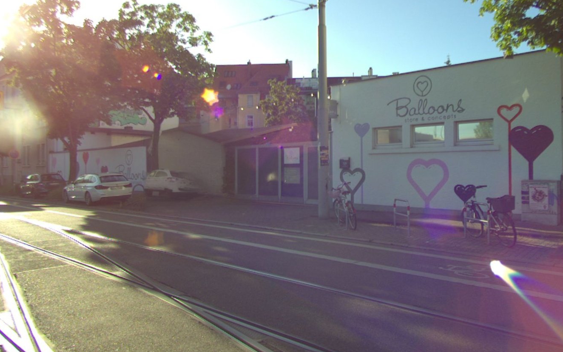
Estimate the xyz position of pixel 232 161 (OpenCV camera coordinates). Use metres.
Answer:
(-2.09, -0.61, 18.63)

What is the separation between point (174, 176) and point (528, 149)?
16.4 m

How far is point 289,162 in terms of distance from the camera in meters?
16.5

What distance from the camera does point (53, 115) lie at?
965 inches

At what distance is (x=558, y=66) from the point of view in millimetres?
9720

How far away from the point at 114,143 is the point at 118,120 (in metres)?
11.8

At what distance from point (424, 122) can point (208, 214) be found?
7.91 metres

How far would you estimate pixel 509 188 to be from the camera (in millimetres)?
10571

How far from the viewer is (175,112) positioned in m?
20.1

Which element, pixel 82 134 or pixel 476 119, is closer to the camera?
pixel 476 119

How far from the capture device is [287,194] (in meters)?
16.6

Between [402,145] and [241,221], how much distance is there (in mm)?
5490

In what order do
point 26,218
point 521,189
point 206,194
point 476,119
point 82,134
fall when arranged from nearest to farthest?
point 521,189 → point 476,119 → point 26,218 → point 206,194 → point 82,134

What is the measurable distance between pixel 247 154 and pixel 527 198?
36.9 ft

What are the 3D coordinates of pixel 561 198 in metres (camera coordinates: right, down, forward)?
(6.65, 0.52, 9.65)

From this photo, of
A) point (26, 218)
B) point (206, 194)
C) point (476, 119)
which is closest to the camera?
point (476, 119)

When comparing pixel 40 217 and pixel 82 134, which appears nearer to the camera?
pixel 40 217

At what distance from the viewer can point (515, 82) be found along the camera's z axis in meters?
10.4

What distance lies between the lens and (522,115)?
10304 mm

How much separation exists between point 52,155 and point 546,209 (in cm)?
3460

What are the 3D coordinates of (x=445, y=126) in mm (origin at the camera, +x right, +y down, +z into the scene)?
(4693, -1367, 11761)

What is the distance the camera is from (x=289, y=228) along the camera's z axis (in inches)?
447
